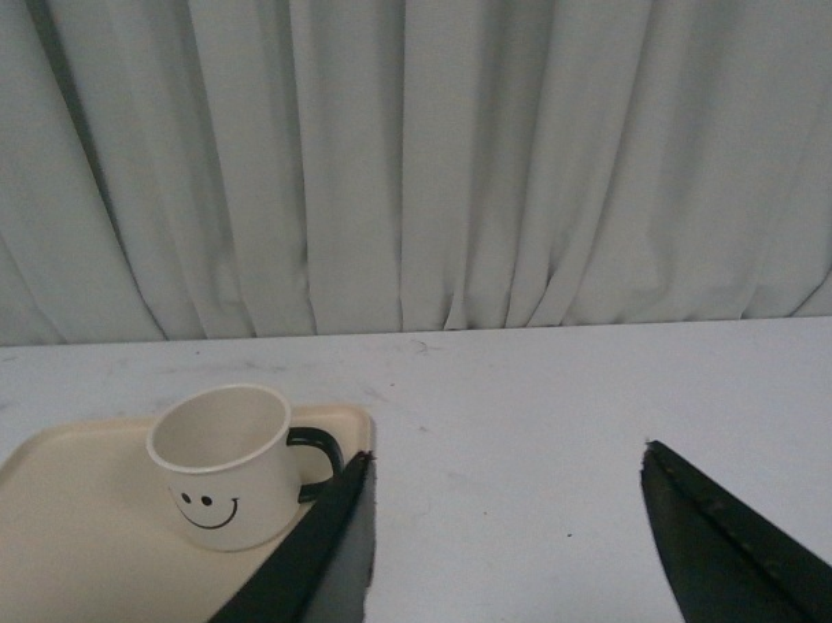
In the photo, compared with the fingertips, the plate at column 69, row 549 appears lower.
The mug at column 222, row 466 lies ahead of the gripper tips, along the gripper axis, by 17 centimetres.
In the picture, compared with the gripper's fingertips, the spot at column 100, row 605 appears lower.
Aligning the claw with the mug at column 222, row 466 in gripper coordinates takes 14 centimetres left and 17 centimetres down.
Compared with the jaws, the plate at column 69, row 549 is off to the left.
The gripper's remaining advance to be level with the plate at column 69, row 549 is 18 centimetres.
